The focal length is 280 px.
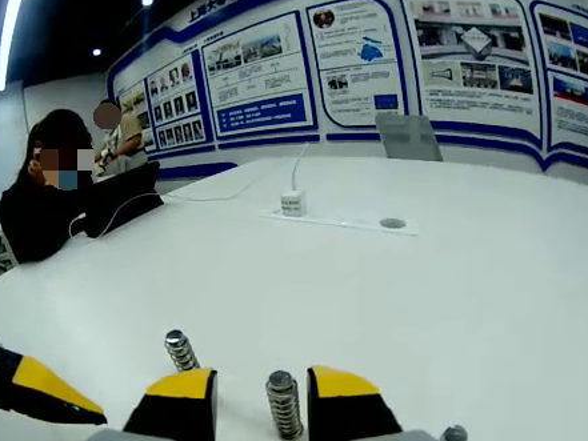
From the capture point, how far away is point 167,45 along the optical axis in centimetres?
265.3

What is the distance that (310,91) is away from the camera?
2145 mm

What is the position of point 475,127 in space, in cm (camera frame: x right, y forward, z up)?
(129.2, 160.3, 66.8)

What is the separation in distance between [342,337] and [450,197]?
43.2 cm

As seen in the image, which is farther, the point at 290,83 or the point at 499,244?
the point at 290,83

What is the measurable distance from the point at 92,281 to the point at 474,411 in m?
0.469

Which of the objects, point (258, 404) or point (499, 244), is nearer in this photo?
point (258, 404)

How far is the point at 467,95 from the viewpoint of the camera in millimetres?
1539

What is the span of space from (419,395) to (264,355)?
122 millimetres

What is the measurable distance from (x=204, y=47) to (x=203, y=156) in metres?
1.276

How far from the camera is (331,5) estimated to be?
1.720 m

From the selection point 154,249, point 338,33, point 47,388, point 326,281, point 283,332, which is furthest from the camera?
point 338,33

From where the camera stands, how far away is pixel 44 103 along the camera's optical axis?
9.091ft

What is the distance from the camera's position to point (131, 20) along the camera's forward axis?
2656mm

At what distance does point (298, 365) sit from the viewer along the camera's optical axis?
0.616 feet

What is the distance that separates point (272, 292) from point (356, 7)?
223.5cm

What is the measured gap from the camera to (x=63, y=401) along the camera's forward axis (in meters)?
0.069

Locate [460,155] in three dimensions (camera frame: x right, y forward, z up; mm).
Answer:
(1220, 1747, 485)

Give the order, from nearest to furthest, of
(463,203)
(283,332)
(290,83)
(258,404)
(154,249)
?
(258,404)
(283,332)
(154,249)
(463,203)
(290,83)

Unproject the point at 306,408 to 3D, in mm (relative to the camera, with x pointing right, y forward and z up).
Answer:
(11, 151, -120)

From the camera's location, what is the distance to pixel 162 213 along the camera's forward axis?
617mm

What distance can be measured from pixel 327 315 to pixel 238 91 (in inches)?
105.29

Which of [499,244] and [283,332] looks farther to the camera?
[499,244]
